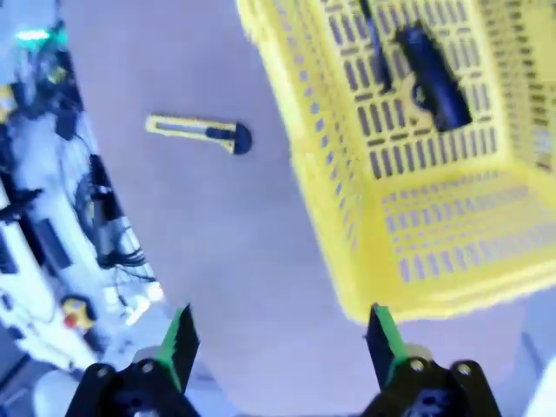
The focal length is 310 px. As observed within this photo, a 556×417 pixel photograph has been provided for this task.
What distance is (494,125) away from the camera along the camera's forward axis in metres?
0.298

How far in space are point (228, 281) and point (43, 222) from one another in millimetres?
614

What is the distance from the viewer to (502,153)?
0.306 meters

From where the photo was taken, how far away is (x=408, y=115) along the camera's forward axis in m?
0.319

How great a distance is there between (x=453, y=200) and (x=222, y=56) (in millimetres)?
304

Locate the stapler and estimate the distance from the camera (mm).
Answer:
(432, 78), 244 mm

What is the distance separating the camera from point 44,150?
0.616 meters

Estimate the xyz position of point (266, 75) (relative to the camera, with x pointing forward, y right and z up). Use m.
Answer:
(0.337, -0.013, 0.161)

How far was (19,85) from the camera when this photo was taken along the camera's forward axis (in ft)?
1.700

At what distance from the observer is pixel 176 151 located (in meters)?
0.397

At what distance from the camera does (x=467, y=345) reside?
0.432 meters

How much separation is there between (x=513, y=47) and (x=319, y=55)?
8.05 inches

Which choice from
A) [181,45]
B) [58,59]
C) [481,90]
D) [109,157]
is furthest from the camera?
[58,59]

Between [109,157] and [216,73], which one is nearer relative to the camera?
[216,73]

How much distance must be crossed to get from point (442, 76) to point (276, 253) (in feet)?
0.984

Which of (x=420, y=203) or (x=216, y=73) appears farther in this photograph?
(x=216, y=73)

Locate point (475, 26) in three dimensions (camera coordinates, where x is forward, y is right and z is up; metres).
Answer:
(0.258, 0.223, 0.214)

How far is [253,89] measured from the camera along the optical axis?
13.65 inches
